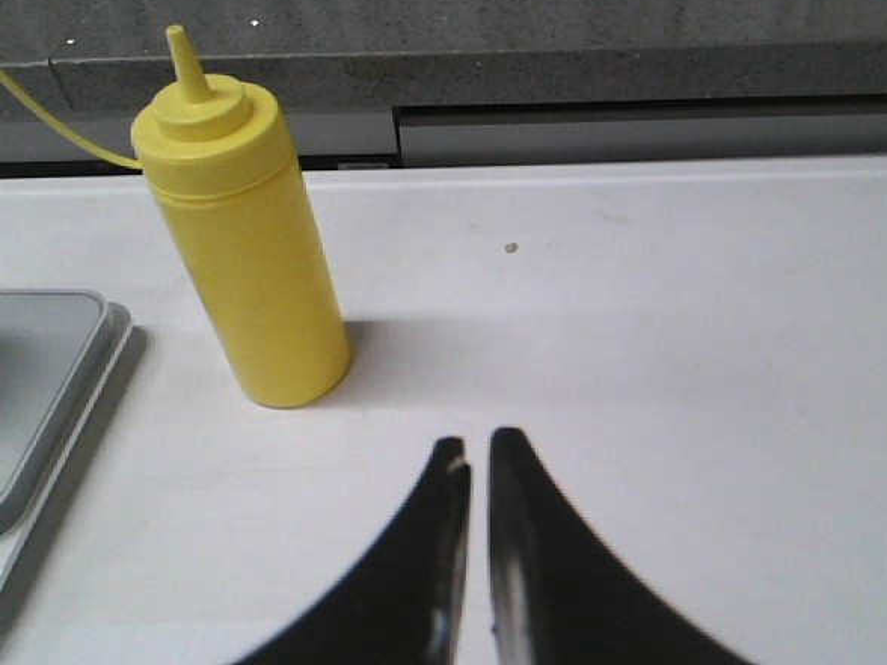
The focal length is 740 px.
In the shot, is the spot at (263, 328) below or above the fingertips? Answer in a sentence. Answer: The spot at (263, 328) appears above the fingertips in the shot.
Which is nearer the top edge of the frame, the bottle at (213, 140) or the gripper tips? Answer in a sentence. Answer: The bottle at (213, 140) is closer to the top edge than the gripper tips.
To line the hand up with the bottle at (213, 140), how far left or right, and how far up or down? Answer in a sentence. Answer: Shift 4.3 in left and 0.8 in up.
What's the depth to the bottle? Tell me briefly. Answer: Roughly 11.5 in.
